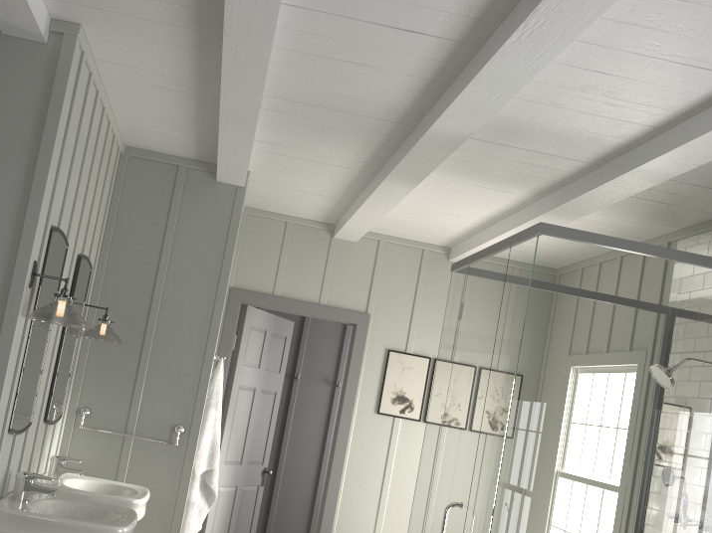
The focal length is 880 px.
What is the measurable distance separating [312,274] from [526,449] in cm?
309

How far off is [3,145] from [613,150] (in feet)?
8.10

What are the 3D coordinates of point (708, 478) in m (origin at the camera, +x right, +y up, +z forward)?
(1.35, -0.82, 3.47)

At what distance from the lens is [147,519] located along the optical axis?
4.85 m

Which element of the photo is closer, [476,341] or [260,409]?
[476,341]

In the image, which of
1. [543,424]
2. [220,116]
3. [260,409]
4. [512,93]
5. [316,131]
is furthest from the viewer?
[260,409]

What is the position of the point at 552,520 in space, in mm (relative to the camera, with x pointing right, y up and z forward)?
(739, -963, 3348)

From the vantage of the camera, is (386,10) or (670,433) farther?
(670,433)

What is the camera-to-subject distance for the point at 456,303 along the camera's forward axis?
4.44 meters

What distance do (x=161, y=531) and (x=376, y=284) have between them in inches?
92.4

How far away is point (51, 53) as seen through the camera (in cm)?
335

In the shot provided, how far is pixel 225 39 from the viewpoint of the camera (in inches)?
120

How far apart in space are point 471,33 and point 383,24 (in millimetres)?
285

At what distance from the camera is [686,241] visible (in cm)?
484

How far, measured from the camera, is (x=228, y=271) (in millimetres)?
5110

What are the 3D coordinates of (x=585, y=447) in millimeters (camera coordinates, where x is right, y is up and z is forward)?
(869, -695, 3405)

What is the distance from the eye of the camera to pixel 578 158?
158 inches

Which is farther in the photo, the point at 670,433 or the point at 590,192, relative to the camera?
the point at 590,192

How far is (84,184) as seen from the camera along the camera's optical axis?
161 inches

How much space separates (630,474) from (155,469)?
8.75ft

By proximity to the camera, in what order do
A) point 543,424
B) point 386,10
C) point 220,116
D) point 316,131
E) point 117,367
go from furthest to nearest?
point 117,367, point 316,131, point 220,116, point 543,424, point 386,10

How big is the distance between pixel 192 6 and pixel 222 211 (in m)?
2.19

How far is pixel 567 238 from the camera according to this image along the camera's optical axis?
137 inches
